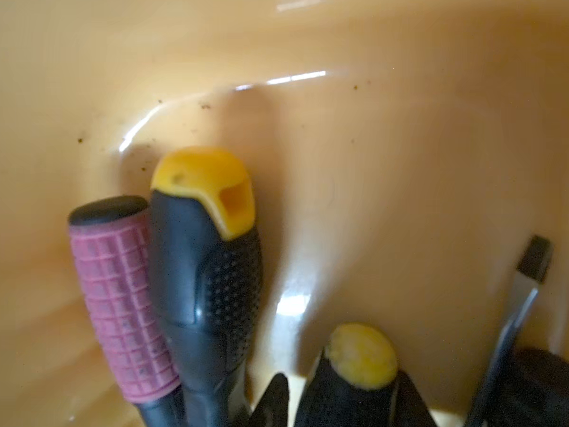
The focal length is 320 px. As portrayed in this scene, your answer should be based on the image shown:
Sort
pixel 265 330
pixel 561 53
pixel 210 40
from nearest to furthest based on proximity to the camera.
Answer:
pixel 561 53, pixel 210 40, pixel 265 330

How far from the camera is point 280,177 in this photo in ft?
0.286

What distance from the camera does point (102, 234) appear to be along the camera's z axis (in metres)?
0.084

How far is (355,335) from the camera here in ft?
0.277

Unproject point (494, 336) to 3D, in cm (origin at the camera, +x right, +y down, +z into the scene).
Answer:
(5.5, 3.0, 7.6)

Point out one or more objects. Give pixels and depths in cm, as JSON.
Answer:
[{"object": "pink-grip driver", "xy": [119, 301], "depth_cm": 8.8}, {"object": "black screwdriver", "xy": [358, 353], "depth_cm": 8.1}]

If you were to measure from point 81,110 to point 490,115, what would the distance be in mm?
96

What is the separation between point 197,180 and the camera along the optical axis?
2.81 inches

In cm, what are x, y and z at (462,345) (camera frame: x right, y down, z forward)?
(4.8, 3.3, 8.0)

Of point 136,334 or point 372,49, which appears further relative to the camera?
point 136,334

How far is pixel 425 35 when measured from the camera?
2.57 inches

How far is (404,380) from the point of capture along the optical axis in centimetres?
8.4

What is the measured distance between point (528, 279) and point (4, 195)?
0.124m

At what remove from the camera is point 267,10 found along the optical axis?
7.0 centimetres

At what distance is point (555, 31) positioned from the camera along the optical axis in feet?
0.185

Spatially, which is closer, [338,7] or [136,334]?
[338,7]

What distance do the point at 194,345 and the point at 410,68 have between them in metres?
0.079

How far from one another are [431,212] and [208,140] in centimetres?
6.2
